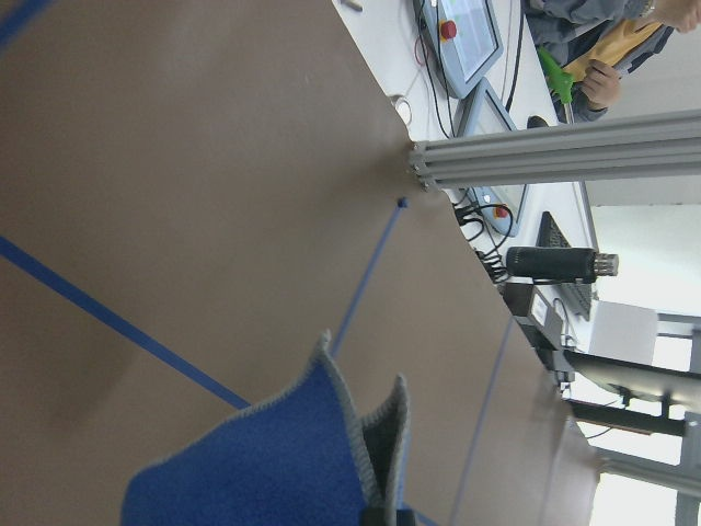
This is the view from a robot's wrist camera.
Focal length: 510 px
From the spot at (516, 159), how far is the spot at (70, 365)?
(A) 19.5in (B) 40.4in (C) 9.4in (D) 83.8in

(A) 19.5in

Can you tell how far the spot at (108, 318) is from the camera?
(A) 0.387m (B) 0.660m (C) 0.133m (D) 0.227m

(A) 0.387m

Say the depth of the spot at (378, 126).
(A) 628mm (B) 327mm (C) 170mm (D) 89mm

(A) 628mm

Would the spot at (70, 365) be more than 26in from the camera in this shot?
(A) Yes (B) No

(B) No

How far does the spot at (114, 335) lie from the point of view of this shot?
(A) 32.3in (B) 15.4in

(B) 15.4in

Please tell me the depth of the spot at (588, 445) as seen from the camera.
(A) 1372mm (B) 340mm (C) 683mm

(A) 1372mm

